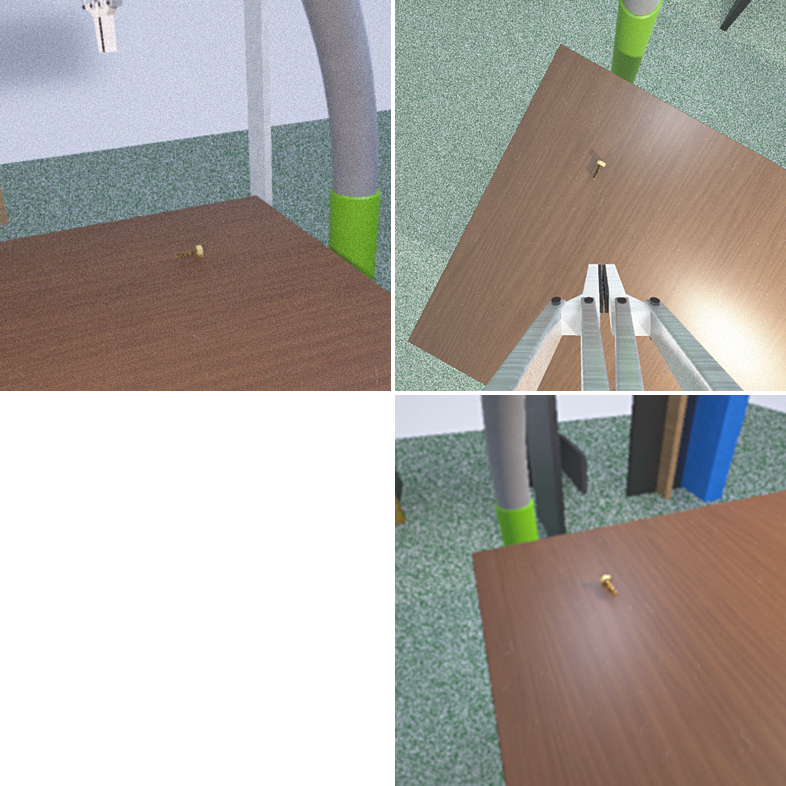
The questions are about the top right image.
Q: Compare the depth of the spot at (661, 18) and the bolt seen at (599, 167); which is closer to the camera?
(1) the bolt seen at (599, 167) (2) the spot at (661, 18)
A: (1) the bolt seen at (599, 167)
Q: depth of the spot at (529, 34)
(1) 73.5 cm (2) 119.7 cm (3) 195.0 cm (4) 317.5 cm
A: (2) 119.7 cm
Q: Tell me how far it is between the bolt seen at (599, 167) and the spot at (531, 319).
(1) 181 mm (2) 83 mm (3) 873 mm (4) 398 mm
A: (4) 398 mm
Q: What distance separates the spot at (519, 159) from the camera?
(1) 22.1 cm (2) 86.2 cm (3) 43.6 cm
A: (3) 43.6 cm
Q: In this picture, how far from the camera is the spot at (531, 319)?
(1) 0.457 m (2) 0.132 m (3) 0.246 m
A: (1) 0.457 m
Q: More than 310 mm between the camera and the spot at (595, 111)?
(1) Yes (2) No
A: (1) Yes
